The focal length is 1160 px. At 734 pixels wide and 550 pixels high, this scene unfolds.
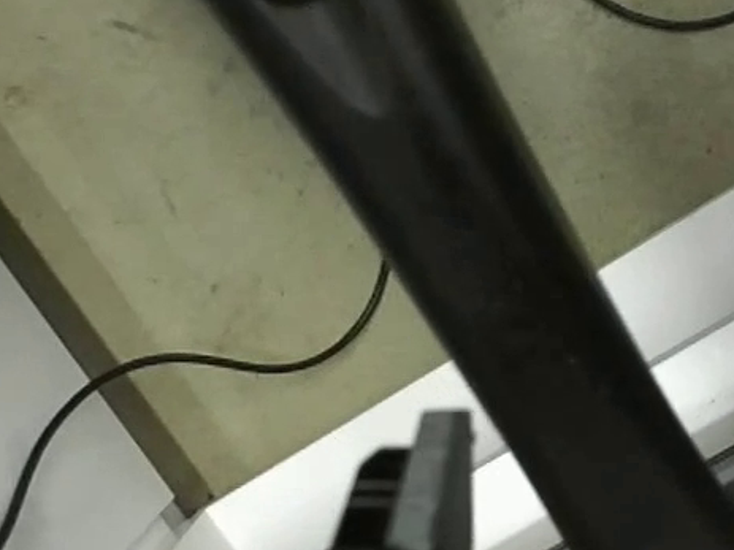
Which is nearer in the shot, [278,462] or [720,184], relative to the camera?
[720,184]

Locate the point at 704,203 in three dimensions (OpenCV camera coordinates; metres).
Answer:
(0.313, -0.067, 1.053)

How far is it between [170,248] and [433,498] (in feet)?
3.926

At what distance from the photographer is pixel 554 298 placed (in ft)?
0.530

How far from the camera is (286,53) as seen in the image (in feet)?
0.493

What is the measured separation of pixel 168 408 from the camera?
1.359 metres

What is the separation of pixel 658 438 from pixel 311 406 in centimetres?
116.0

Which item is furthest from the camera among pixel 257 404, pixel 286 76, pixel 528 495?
pixel 257 404

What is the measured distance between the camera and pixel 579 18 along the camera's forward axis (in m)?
1.149

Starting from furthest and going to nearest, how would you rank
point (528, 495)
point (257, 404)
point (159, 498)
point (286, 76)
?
point (257, 404), point (159, 498), point (528, 495), point (286, 76)

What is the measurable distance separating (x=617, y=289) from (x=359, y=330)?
0.315 metres

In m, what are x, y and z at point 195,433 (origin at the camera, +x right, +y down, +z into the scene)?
(-0.190, 0.181, 1.362)

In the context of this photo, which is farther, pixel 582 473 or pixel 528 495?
pixel 528 495

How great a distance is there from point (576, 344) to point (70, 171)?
119.8cm

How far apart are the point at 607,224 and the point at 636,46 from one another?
0.182 meters

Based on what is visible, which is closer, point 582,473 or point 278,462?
point 582,473

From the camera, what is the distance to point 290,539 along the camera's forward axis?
1.241 m

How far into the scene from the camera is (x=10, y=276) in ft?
4.023

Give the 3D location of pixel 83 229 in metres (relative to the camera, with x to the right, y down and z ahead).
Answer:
(-0.298, -0.048, 1.321)

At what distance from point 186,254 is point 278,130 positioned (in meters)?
0.172

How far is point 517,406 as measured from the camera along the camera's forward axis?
0.169 metres

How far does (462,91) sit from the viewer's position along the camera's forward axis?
5.99 inches

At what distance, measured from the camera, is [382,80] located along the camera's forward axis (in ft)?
0.490
